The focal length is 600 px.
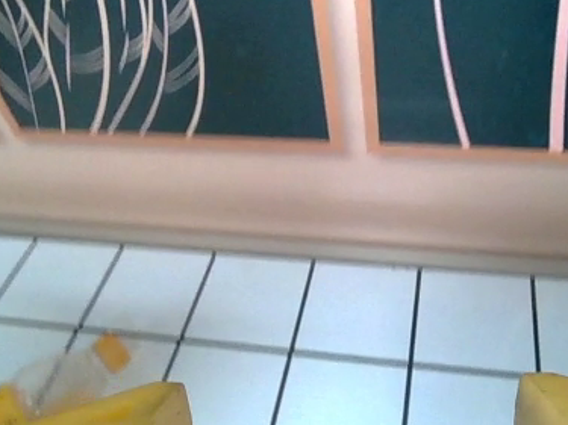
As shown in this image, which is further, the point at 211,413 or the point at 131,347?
the point at 131,347

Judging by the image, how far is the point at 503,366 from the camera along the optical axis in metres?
0.465

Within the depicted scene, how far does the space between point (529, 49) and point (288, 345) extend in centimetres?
30.4

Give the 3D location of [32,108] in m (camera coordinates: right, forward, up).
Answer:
(-0.233, 0.574, 0.098)

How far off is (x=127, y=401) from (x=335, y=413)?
1.330 feet

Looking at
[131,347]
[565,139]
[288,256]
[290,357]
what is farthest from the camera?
[288,256]

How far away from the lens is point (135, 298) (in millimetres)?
577

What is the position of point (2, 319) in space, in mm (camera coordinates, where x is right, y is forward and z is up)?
(-261, 585, -100)

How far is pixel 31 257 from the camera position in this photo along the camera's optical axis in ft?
2.088

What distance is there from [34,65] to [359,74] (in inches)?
11.26

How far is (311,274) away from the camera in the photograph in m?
0.561

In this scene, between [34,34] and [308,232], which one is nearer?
[34,34]

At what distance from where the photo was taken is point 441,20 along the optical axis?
40.9 centimetres

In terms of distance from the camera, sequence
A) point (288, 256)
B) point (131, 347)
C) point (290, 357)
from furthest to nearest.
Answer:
point (288, 256), point (131, 347), point (290, 357)

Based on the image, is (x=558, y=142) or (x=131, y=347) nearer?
(x=558, y=142)

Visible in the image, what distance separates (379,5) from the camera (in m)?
0.413

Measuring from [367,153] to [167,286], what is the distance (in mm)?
228

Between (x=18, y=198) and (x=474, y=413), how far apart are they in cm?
52.2

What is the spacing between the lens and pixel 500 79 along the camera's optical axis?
430 mm

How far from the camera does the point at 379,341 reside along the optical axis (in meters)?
0.501

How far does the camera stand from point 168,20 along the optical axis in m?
0.466

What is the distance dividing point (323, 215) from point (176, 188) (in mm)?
149

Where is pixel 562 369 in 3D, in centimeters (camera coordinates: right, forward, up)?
(21.9, 45.5, -12.4)
